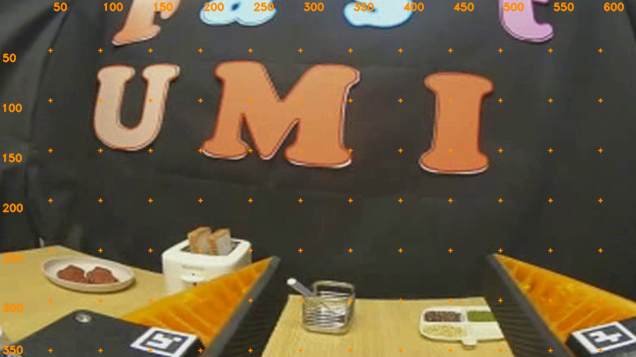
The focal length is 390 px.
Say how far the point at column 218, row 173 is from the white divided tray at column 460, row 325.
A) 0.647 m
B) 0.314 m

A)

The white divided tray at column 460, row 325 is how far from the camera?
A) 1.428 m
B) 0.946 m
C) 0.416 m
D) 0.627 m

D)

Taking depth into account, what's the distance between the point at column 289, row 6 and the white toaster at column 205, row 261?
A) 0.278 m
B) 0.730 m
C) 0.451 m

B)

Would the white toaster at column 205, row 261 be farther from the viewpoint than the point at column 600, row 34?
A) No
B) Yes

A)

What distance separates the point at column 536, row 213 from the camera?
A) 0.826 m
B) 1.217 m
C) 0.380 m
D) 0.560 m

A)

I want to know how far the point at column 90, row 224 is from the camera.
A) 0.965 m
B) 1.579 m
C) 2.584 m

A)

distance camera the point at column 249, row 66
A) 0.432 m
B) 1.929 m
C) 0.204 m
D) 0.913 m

D)

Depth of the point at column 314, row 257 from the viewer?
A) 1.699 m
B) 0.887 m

B)

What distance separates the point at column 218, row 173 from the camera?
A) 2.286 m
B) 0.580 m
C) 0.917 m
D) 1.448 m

C)

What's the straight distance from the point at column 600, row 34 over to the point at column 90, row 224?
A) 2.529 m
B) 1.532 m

B)

